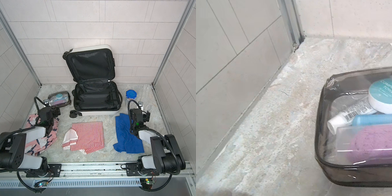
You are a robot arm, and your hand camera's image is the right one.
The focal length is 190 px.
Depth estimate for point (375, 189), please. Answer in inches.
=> Depth: 7.6 inches.
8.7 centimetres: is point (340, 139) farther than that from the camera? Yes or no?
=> yes
